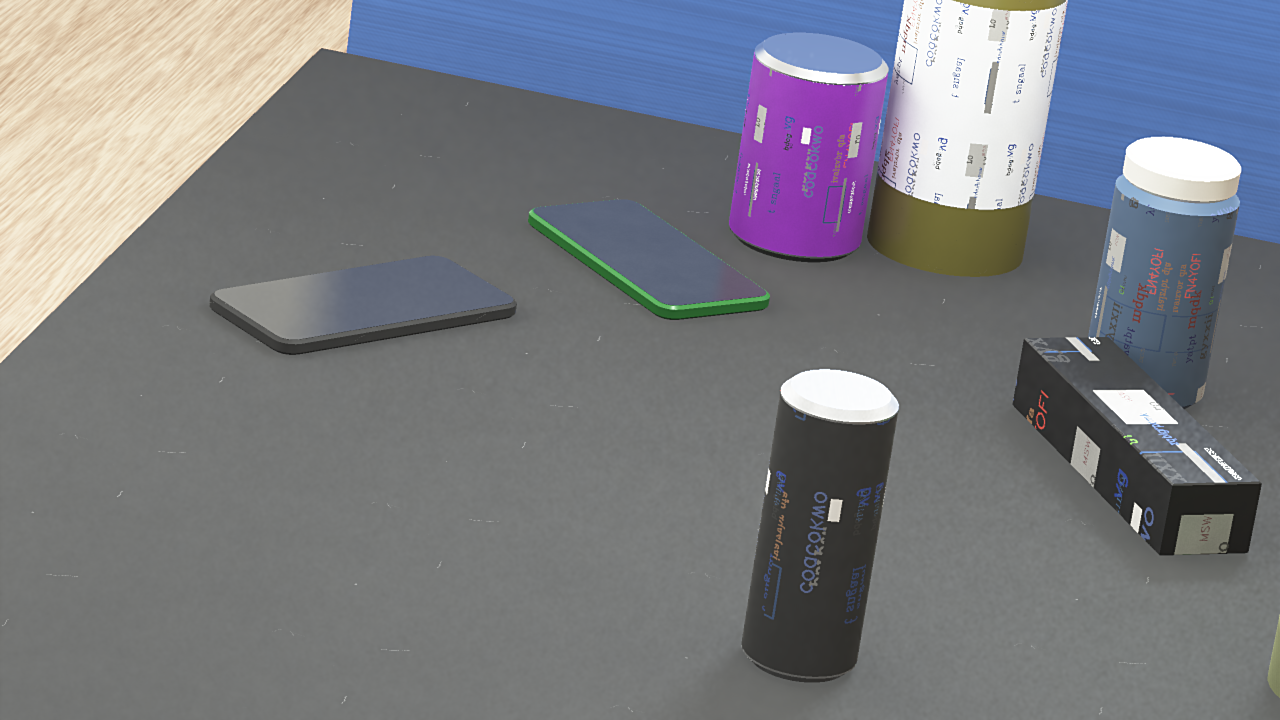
From the viewpoint of this photo, the box at (1137, 446) is 8.1 ft away.
Of the jar at (1168, 260) and the point at (800, 542), the one with the larger depth is the jar at (1168, 260).
The estimated distance from the jar at (1168, 260) to the can at (808, 147) is 0.8 ft.
The estimated distance from the box at (1137, 446) to the phone at (362, 304) is 1.4 ft.
Judging by eye, the phone at (362, 304) is 8.5 ft from the camera.
